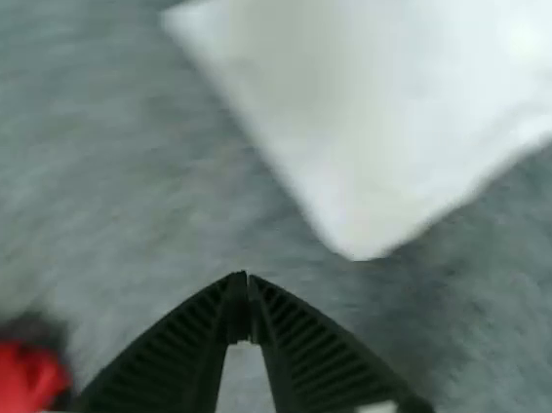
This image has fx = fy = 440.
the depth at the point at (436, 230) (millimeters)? approx. 226 mm
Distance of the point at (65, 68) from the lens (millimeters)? approx. 195 mm
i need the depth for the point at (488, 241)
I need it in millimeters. approx. 228 mm
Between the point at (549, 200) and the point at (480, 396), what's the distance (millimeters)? approx. 125 mm
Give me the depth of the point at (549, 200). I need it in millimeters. approx. 220 mm
